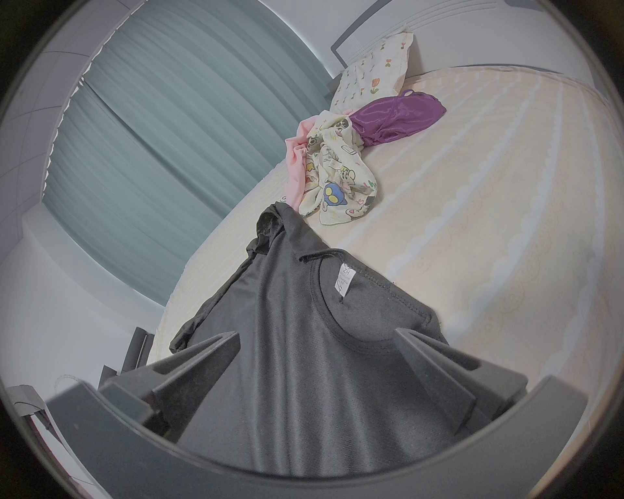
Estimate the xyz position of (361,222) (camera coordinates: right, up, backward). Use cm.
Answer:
(6.7, 3.7, -22.0)

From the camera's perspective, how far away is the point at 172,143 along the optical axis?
1.036m

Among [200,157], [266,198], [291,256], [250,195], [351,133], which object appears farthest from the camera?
[200,157]

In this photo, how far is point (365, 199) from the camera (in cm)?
21.7

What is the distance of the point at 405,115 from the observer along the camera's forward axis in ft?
0.838

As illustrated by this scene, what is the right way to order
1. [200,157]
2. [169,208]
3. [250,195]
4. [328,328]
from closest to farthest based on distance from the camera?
[328,328] → [250,195] → [200,157] → [169,208]

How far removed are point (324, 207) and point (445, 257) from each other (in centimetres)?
17.5

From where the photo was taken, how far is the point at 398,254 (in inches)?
6.27

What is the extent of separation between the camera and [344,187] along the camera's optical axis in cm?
24.3

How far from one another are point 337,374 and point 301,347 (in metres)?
0.049

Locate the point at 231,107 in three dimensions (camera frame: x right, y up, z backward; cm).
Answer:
(-66.1, 117.6, -104.4)

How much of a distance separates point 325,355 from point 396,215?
0.172 m

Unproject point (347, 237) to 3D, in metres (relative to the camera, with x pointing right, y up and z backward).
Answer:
(0.048, 0.016, -0.221)

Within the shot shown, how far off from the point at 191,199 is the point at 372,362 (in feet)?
5.935

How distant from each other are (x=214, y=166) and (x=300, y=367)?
165.0 centimetres

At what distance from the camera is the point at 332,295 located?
0.182m

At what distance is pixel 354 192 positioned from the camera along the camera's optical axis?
250 mm

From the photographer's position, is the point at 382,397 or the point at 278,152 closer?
the point at 382,397

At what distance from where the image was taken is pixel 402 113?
25.6cm

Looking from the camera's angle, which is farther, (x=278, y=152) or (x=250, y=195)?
(x=278, y=152)

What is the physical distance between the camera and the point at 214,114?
1038 mm

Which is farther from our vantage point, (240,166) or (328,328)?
(240,166)

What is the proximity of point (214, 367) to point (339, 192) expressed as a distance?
0.238m
